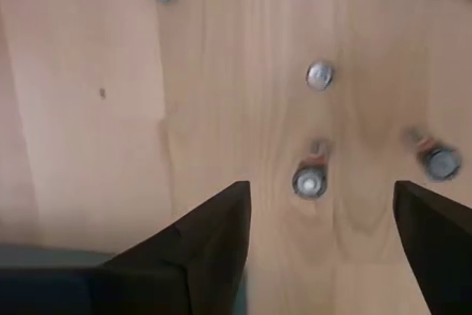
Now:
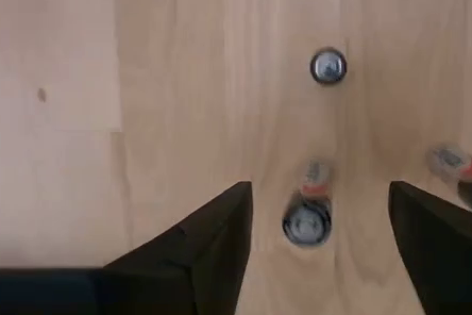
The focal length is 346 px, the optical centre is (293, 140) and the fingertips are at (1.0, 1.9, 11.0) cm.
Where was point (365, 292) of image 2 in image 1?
[357, 239]
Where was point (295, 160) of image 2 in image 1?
[300, 140]
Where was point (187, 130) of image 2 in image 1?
[216, 120]
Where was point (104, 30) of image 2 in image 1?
[150, 43]
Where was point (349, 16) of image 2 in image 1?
[339, 31]
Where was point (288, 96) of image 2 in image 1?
[293, 94]
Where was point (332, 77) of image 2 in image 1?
[323, 82]
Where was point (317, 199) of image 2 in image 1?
[317, 165]
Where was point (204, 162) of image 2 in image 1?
[230, 144]
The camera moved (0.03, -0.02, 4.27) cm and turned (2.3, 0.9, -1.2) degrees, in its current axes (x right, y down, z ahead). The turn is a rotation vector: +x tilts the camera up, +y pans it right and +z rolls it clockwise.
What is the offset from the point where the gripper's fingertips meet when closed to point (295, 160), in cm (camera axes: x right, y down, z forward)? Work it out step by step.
In image 1: (300, 140)
Lens distortion: small
Corrected for the turn = (300, 140) rotated by (-2.3, -0.9, 1.2) degrees = (294, 154)
Parallax in y = 154 - 160 = -6 px, too small to triangulate
Depth by eye ~ 14.3 cm
Right of the camera = (x - centre x) * depth / focal length = (295 - 293) * 14.3 / 346 = 0.1 cm
Down from the camera = (y - centre y) * depth / focal length = (160 - 140) * 14.3 / 346 = 0.8 cm
Offset = (right, down, depth) - fingertips = (0.1, 0.8, 14.3) - (1.0, 1.9, 11.0) = (-0.9, -1.1, 3.3) cm
If I closed now, would that point be between the fingertips? no
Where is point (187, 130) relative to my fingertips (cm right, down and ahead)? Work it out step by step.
In image 1: (216, 120)
Lens distortion: small
Corrected for the turn = (216, 120) rotated by (-2.3, -0.9, 1.2) degrees = (211, 132)
Parallax in x = 211 - 187 = 24 px
Pixels from centre = 211 - 293 = -82 px
Depth = (focal length * move right - pixels from centre * move ahead) / parallax = (346 * 0.03 - (-82) * 4.27) / 24 = (10.38 - (-350.14)) / 24 = 360.52 / 24 = 15.0 cm
Right of the camera = (x - centre x) * depth / focal length = (187 - 293) * 15.0 / 346 = -4.6 cm
Down from the camera = (y - centre y) * depth / focal length = (130 - 140) * 15.0 / 346 = -0.4 cm
Offset = (right, down, depth) - fingertips = (-4.6, -0.4, 15.0) - (1.0, 1.9, 11.0) = (-5.6, -2.3, 4.0) cm
If I closed now, would that point be between the fingertips? no
